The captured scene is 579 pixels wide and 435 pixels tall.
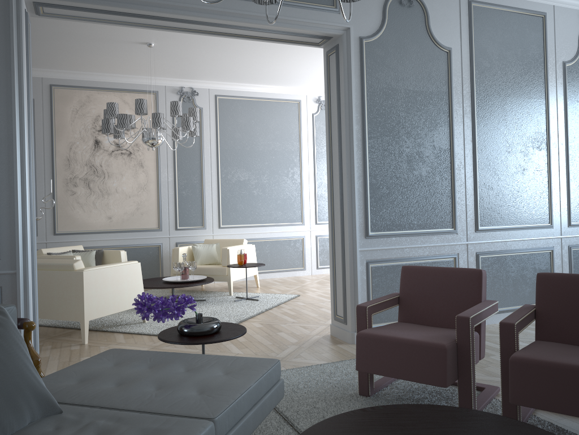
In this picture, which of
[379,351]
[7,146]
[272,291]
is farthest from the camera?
[272,291]

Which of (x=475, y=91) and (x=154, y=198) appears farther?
(x=154, y=198)

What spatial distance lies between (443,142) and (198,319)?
7.98ft

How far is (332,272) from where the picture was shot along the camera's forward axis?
3.75 m

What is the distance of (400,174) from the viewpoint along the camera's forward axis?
3.70 meters

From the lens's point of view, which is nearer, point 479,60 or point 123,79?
point 479,60

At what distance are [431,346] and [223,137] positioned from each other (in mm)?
5251

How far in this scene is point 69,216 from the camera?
6.18 m

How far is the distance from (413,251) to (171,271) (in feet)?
10.9

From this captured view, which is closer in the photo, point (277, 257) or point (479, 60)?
point (479, 60)

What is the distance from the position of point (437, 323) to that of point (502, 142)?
208cm

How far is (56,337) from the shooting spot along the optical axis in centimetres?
398

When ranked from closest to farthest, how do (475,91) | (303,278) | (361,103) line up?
(361,103) → (475,91) → (303,278)

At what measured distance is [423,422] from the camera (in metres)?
1.65

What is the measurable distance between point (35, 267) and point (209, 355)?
1.54 metres

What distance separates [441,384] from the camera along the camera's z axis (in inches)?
84.1

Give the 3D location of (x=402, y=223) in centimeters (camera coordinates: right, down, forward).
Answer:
(84, 11, 370)

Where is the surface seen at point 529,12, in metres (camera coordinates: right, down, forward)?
(2.01, -1.64, 4.20)

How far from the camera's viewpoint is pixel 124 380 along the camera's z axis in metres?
1.79

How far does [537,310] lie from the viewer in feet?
7.64

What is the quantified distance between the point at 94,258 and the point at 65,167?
128 centimetres

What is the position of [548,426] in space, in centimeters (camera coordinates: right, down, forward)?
(109, 92, 211)

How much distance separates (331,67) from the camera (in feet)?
12.2
